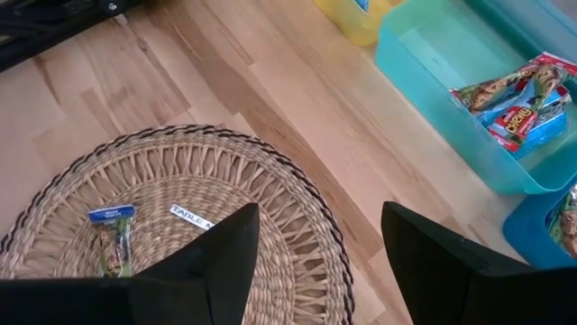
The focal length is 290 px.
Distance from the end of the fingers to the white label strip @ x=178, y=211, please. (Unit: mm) That's about 259 mm.
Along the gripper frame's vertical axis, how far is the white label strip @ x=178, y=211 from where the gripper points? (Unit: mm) The gripper should go 108 mm down.
